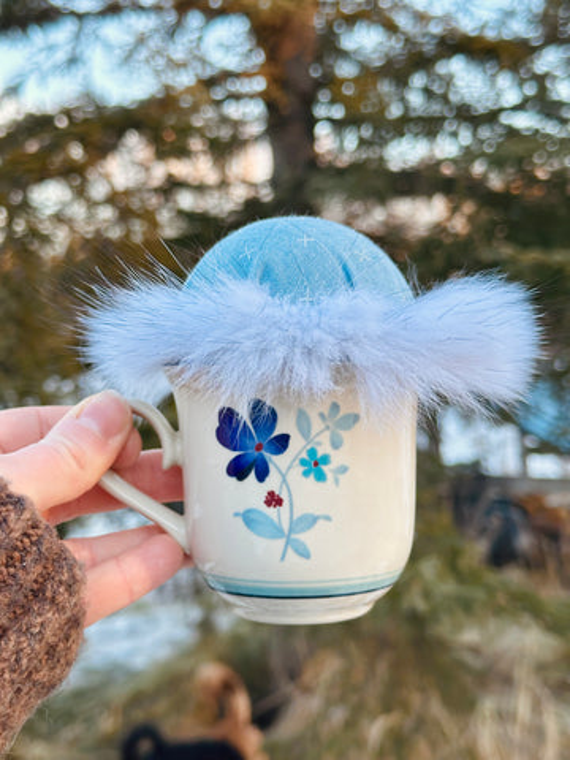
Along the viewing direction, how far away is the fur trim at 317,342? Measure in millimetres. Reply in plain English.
Approximately 358 mm.

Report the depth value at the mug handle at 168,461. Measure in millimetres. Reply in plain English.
417 mm, roughly.

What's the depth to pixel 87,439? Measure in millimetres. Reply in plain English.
The camera is 408 mm from pixel 87,439.

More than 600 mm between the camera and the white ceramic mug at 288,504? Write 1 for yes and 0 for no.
0

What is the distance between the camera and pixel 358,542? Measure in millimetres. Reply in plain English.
About 382 mm.

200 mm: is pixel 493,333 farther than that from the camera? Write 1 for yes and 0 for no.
1

